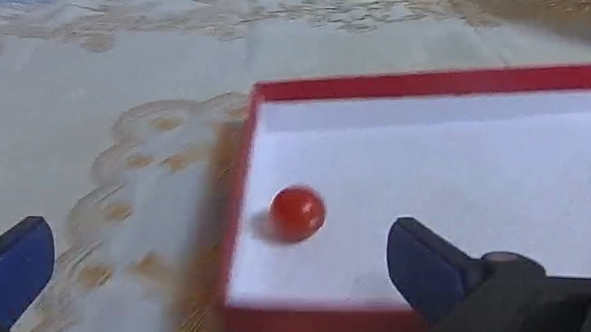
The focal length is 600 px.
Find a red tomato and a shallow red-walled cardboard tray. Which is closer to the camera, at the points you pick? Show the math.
Red tomato: pixel (297, 215), depth: about 27.0 cm
Shallow red-walled cardboard tray: pixel (576, 168), depth: about 29.7 cm
Depths: 27.0 < 29.7
Closer to the camera: red tomato
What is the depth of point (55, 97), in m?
0.464
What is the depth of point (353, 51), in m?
0.487
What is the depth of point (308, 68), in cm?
46.5
